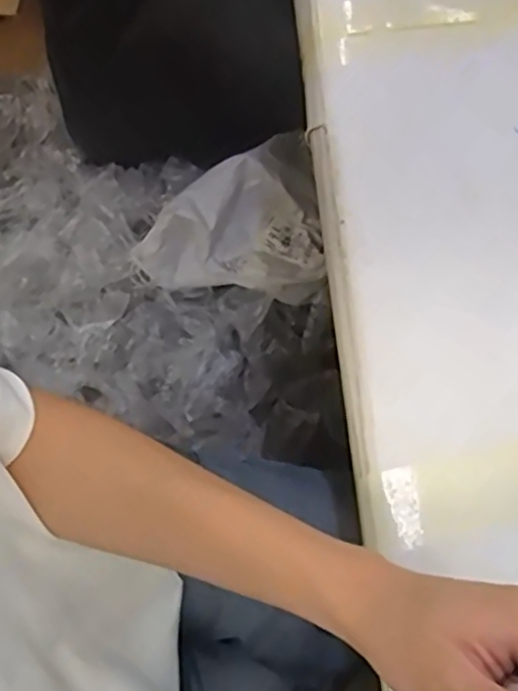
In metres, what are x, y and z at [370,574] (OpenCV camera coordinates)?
(0.050, 0.102, 0.310)

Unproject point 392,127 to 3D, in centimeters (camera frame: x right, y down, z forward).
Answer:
(10.4, -17.1, 52.2)

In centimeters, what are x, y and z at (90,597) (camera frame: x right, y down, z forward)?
(-10.4, 15.6, 44.2)

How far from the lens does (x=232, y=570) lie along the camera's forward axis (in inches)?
13.54

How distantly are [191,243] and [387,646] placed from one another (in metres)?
1.00

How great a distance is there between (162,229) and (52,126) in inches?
14.39

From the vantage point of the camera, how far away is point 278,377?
1169mm

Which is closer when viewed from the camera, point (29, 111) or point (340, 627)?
point (340, 627)

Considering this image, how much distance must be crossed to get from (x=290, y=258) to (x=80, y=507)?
89.1 centimetres

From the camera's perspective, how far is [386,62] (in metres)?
0.53

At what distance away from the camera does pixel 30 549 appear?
410 mm

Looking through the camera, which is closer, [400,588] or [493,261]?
[400,588]

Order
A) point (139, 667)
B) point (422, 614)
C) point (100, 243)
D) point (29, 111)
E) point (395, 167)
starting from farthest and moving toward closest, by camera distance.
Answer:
point (29, 111), point (100, 243), point (395, 167), point (139, 667), point (422, 614)

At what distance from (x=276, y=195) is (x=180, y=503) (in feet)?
3.08

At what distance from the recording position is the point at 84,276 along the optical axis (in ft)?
4.01

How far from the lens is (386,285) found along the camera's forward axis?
49.6cm

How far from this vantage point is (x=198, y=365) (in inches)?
46.97

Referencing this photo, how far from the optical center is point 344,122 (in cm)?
53.0

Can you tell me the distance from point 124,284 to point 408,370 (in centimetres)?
86.1

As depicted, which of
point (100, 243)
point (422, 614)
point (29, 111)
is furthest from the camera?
point (29, 111)

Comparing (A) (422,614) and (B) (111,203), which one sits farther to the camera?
(B) (111,203)

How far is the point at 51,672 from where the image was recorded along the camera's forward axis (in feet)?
1.34

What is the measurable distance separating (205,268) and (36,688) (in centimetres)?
90.0
